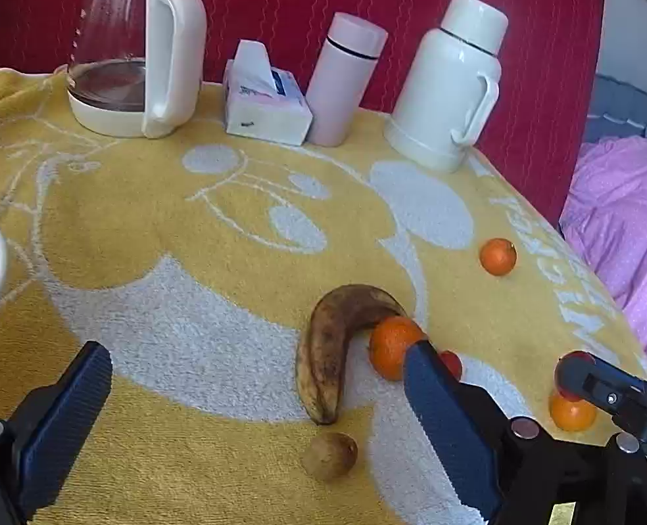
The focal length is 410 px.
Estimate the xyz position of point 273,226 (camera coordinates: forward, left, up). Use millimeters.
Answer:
(331, 41, 30)

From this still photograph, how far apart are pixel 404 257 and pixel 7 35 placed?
0.848m

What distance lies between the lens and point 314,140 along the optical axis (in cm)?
48.1

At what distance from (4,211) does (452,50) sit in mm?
524

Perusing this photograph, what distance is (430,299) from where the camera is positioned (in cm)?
33.4

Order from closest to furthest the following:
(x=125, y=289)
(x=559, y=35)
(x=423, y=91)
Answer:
1. (x=125, y=289)
2. (x=423, y=91)
3. (x=559, y=35)

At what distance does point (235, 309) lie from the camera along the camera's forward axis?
0.259m

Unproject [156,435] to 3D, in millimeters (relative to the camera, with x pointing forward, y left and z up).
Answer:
(179, 81, -89)

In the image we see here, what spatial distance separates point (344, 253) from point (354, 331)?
9.6 cm

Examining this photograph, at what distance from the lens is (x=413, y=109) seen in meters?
0.523

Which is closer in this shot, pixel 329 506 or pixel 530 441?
pixel 530 441

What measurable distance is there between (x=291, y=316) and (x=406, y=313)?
0.285 feet

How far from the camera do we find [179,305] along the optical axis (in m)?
0.244

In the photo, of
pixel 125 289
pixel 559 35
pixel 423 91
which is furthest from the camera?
pixel 559 35

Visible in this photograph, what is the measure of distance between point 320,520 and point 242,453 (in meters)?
0.055

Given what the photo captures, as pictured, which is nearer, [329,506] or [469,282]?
[329,506]

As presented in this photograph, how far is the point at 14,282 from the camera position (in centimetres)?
19.8

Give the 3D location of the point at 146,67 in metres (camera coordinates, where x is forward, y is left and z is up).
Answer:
(0.318, 0.159, 0.182)

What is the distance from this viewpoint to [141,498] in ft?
0.498

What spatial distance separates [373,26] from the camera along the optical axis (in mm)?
407

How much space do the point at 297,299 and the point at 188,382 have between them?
10.2cm

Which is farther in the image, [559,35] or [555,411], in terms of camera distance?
[559,35]

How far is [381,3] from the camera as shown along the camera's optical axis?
0.762m
